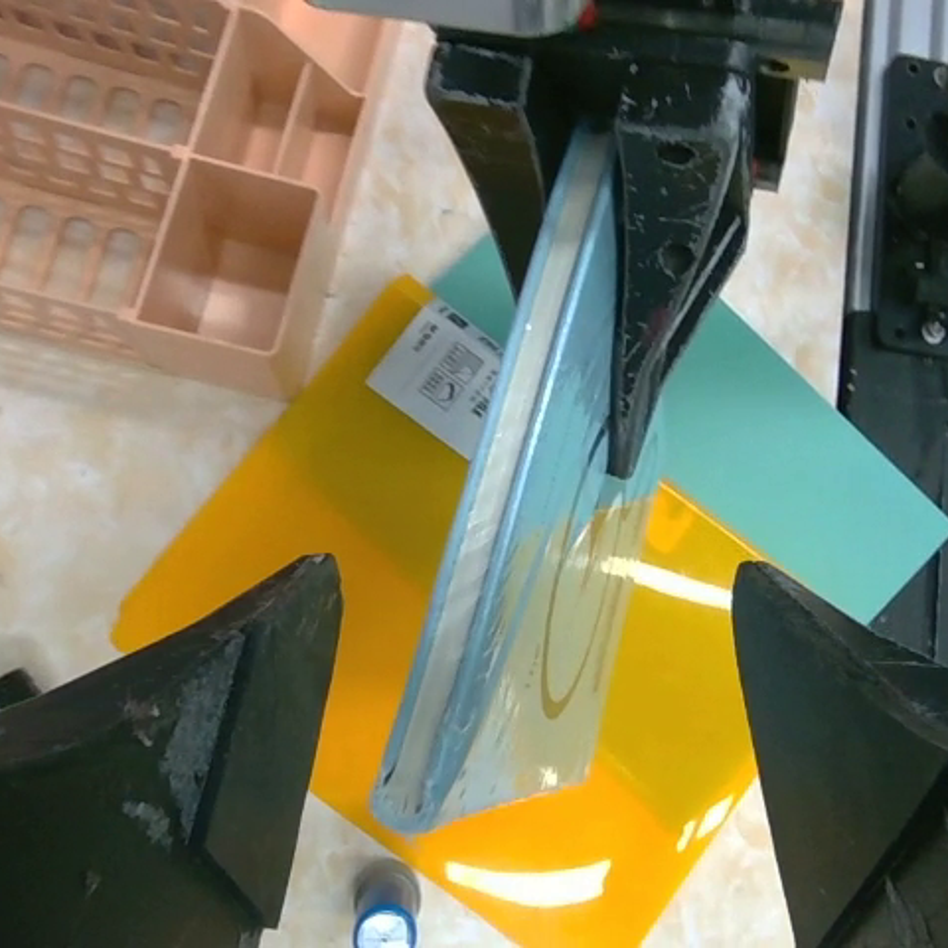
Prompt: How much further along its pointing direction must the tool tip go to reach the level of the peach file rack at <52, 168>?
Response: 313 millimeters

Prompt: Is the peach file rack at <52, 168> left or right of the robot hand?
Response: left

